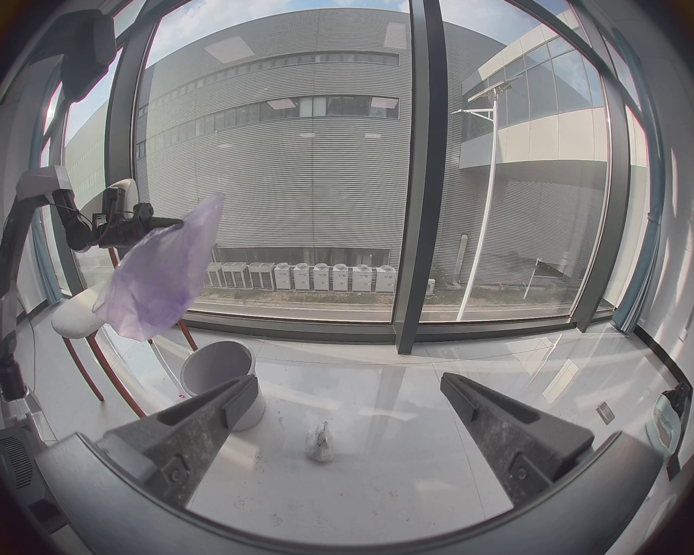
please estimate depth for the surface at <353, 464>
Answer: 0.417 m, roughly.
What's the camera depth reading for the surface at <385, 201>?
Answer: Maybe 0.739 m.
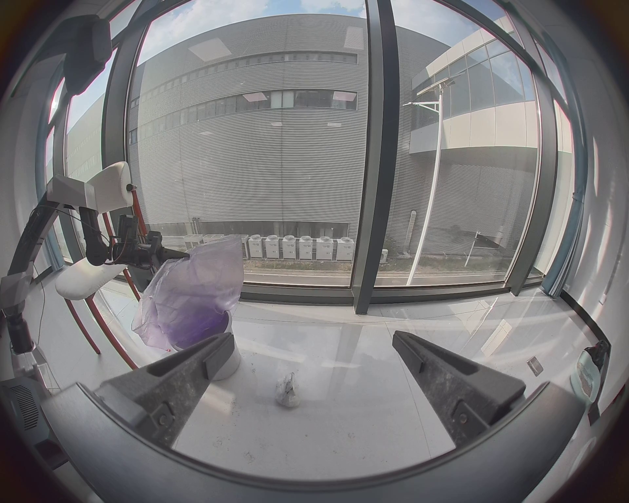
please estimate depth for the surface at <228, 377>
Answer: 0.513 m, roughly.
What's the camera depth reading for the surface at <172, 223>?
Answer: Maybe 0.819 m.
